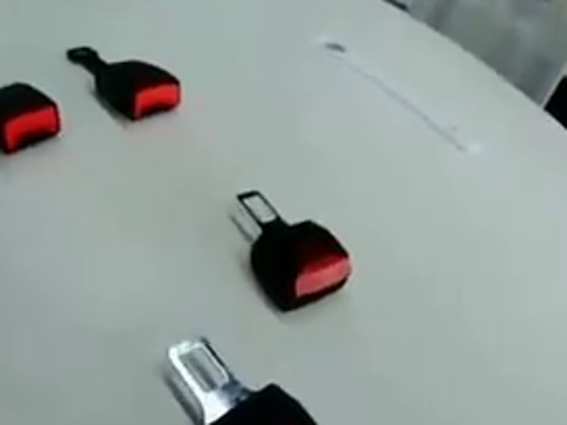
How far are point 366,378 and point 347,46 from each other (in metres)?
0.542

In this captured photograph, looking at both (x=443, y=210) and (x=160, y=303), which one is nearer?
(x=160, y=303)

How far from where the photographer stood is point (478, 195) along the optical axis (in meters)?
0.442

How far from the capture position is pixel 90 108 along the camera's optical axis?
1.121 ft

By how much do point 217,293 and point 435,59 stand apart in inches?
28.98

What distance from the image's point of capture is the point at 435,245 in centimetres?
35.0

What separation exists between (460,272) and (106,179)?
27.9cm

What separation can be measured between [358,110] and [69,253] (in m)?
0.350

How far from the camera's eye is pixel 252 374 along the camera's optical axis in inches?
8.59

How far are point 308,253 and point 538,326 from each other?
0.243m

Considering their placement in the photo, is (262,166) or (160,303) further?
(262,166)

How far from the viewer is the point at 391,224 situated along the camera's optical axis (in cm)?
34.8

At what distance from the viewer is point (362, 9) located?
0.914m

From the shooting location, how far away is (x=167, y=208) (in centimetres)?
28.3

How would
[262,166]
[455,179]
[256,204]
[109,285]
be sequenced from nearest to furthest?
[109,285]
[256,204]
[262,166]
[455,179]

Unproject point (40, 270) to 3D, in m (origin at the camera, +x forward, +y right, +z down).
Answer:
(0.219, -0.136, 0.030)

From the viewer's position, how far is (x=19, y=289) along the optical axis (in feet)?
0.675

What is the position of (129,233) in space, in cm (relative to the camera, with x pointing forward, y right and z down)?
(25.8, -9.4, 1.2)

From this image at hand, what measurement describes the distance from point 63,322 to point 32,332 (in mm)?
18

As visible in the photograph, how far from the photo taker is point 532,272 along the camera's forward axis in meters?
0.386

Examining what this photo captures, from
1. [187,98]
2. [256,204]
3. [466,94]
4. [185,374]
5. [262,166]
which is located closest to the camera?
[185,374]

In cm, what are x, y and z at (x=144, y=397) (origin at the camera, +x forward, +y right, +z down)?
(18.9, -6.5, 8.8)

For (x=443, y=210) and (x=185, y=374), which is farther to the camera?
(x=443, y=210)
